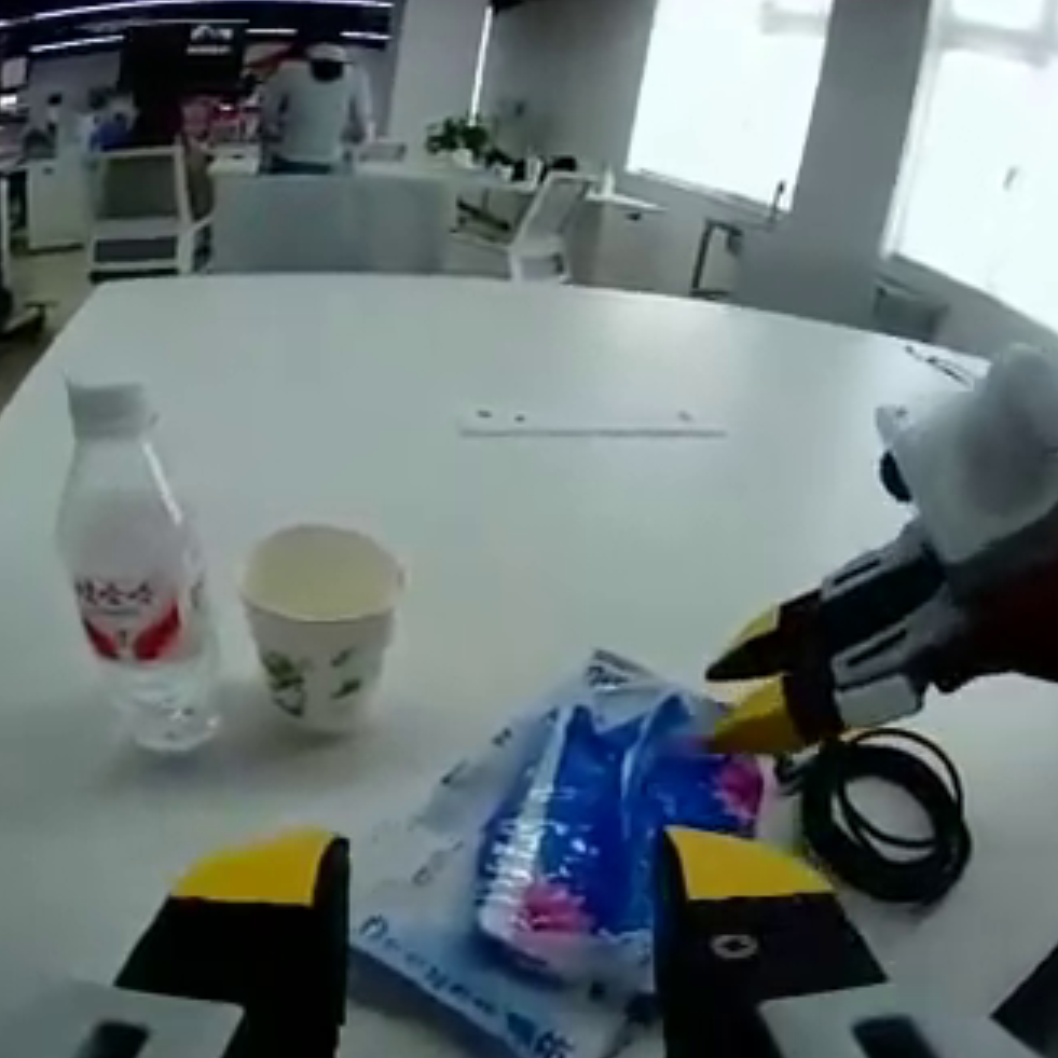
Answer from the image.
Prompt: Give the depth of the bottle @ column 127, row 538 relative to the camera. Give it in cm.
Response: Looks like 21.7 cm.

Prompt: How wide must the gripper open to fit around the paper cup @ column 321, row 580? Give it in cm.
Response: Roughly 6.1 cm.

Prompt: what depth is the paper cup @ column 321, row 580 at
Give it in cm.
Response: I'd estimate 30.7 cm.

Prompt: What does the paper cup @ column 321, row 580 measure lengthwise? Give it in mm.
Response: That's around 89 mm.

